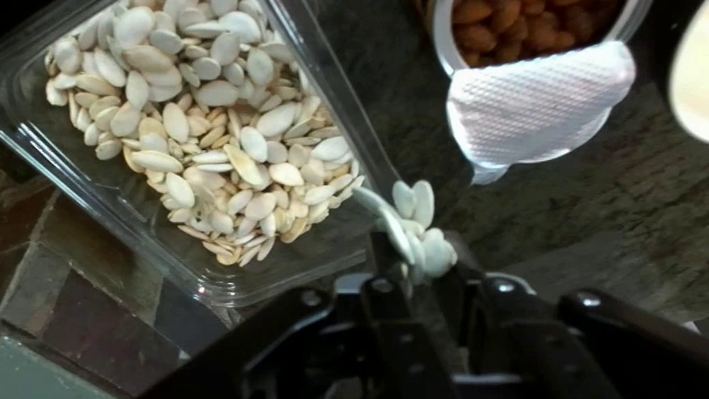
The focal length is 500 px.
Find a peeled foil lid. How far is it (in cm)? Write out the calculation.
Pixel: (530, 106)
Opposite edges: (452, 130), (623, 98)
Apparent size = √((623 - 452)² + (130 - 98)²) = 174 px
Actual size ≈ 7.5 cm
Distance = focal length · actual size / apparent size = 500 · 7.5 / 174 = 21.6 cm
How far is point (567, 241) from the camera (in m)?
0.39
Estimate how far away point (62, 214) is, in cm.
28.4
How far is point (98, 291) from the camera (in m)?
0.29
